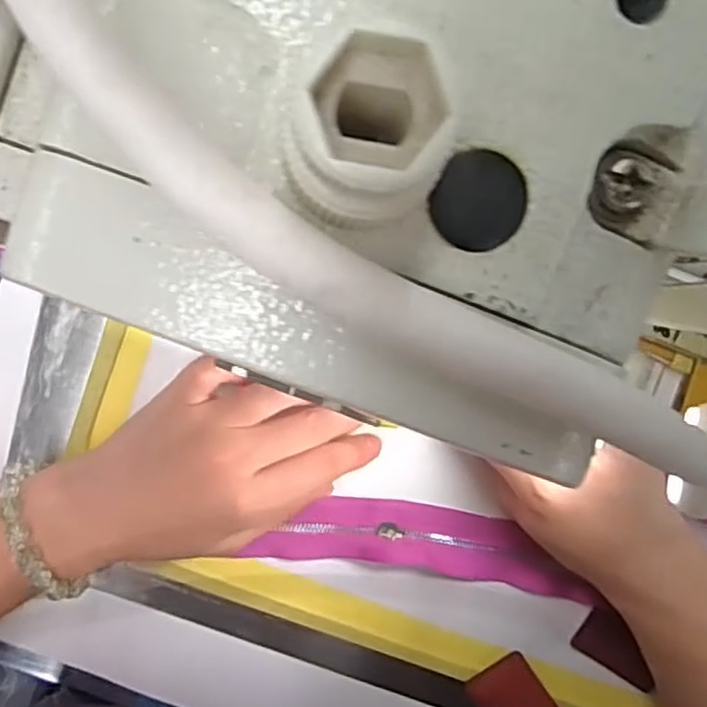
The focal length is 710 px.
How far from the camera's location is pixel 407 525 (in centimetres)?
35.7

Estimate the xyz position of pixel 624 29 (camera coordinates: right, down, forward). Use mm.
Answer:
(34, -41, 91)

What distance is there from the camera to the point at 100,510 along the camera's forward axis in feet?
0.99

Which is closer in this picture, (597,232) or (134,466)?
(597,232)

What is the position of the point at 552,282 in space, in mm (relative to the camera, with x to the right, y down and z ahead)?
(26, -9, 94)

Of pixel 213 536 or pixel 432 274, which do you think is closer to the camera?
pixel 432 274

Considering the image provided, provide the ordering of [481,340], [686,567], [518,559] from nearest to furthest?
[481,340], [686,567], [518,559]

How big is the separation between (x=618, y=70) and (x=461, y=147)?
22mm

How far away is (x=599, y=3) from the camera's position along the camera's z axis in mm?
91

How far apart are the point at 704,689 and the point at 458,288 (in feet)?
1.08

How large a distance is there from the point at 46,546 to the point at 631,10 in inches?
11.72

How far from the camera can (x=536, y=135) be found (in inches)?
3.61

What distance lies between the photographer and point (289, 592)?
0.36 meters

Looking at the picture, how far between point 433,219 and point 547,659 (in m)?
0.34

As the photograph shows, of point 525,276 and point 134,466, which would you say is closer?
point 525,276

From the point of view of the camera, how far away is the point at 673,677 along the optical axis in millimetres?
347

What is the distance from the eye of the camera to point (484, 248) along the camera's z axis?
0.09 meters

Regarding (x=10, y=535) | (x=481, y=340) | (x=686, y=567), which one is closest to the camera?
(x=481, y=340)

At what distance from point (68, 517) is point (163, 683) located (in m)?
0.13

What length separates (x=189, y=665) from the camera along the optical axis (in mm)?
381

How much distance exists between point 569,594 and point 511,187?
32.3cm

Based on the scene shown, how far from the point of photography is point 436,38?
9.0 cm

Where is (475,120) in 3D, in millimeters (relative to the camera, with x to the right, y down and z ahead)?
(15, -29, 91)
